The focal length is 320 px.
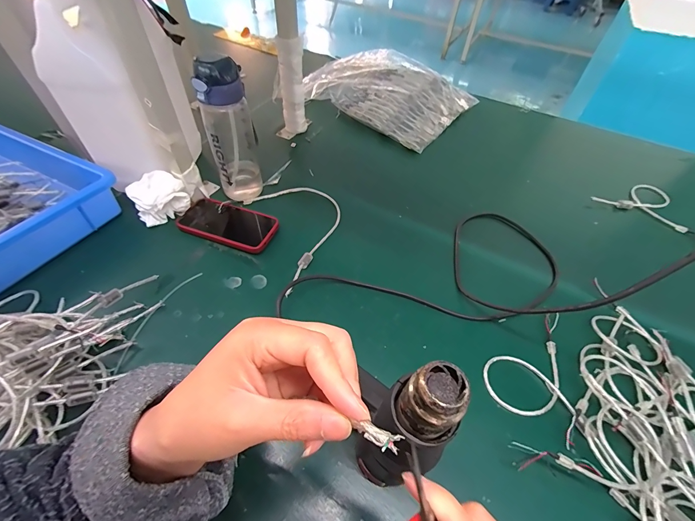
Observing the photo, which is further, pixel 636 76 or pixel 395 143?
pixel 636 76

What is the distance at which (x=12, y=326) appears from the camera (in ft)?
1.160

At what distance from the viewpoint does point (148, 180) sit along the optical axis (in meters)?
0.532

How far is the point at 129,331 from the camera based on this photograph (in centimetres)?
43.4

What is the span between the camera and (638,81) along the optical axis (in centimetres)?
128.3

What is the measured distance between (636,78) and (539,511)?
1663 millimetres

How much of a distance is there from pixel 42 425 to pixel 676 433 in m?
0.721

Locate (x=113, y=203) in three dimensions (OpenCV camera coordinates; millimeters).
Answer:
(-388, -94, 531)

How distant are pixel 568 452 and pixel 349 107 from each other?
2.601 ft

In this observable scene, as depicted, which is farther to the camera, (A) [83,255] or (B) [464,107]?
(B) [464,107]

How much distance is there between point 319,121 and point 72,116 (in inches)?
19.21

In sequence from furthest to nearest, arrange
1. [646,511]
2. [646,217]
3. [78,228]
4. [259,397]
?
[646,217]
[78,228]
[646,511]
[259,397]

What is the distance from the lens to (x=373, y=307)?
0.486 metres

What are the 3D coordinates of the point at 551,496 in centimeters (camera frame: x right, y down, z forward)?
(22.5, 26.0, 35.3)

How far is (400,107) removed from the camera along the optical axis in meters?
0.799

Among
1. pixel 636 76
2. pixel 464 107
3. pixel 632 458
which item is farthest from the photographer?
pixel 636 76

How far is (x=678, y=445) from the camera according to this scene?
37.3 centimetres

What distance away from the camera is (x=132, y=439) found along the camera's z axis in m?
0.182

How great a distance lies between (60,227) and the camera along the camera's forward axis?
18.34 inches

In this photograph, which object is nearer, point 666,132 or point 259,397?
point 259,397

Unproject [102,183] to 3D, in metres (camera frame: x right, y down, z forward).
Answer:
(-0.384, -0.121, 0.502)

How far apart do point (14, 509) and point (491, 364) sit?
483mm

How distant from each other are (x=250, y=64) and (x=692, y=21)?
1.500 meters
